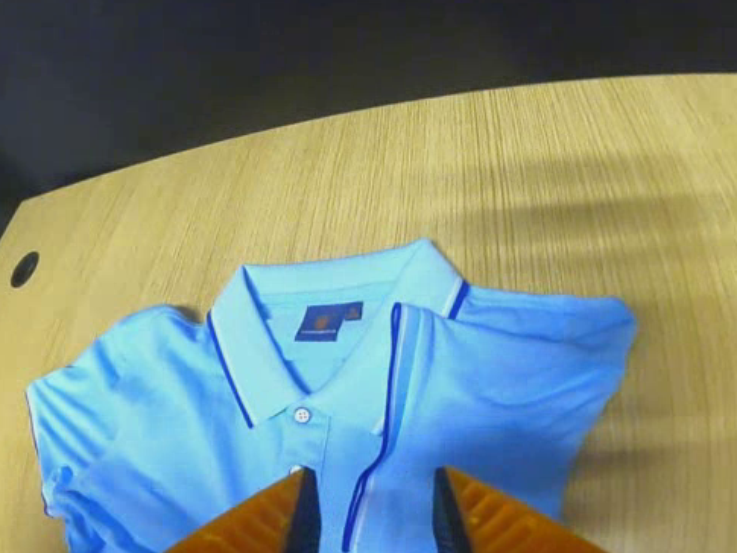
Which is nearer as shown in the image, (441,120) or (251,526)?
(251,526)

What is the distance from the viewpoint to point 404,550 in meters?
0.188

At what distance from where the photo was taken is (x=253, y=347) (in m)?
0.291

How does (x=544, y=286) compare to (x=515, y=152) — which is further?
(x=515, y=152)

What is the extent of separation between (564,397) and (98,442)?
304 millimetres

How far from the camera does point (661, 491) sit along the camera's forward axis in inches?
6.78

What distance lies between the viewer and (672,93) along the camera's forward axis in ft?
0.990

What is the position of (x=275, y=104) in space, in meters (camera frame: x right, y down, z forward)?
(-0.080, -0.170, 0.394)

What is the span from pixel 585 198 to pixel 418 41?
0.172m

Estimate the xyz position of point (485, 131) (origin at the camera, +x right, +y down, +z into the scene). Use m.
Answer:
(0.088, -0.122, 0.341)

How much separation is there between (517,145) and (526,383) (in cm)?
19.5

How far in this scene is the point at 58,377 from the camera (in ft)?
1.090

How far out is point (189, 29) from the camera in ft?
0.986

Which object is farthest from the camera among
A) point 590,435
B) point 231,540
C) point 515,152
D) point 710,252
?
point 515,152

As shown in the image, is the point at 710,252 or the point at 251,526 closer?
the point at 251,526

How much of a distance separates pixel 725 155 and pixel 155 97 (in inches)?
18.11

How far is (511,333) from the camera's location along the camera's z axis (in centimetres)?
24.5

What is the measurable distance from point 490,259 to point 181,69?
0.296 meters

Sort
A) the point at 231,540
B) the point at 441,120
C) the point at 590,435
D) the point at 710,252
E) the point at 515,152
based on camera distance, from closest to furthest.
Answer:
the point at 231,540, the point at 590,435, the point at 710,252, the point at 515,152, the point at 441,120

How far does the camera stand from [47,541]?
0.248 m

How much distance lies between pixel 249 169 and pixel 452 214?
198 mm

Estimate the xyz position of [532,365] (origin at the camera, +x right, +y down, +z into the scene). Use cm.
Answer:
(8.1, 5.0, 22.8)

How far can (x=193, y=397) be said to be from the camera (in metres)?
0.285
